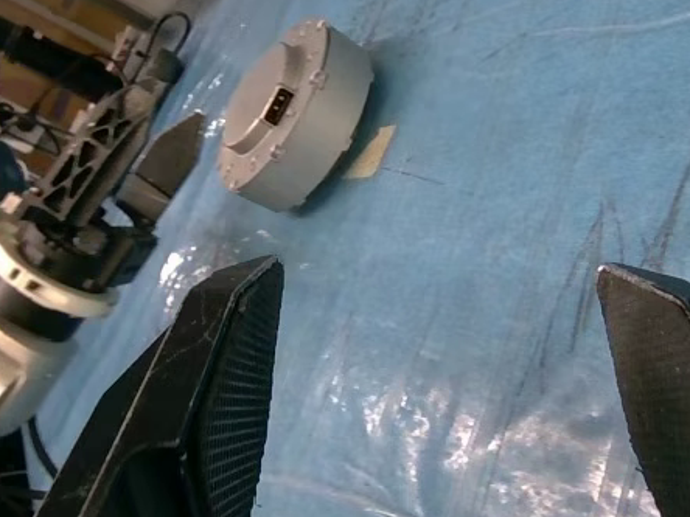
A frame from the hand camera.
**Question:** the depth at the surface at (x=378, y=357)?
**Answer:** 200 millimeters.

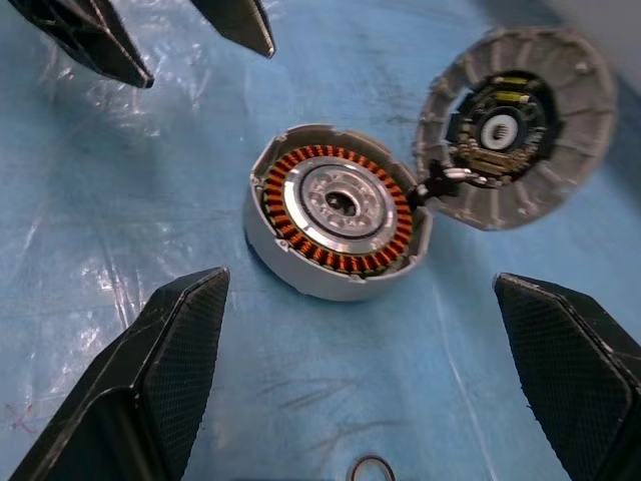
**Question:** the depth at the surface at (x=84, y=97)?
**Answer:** 221 millimeters.

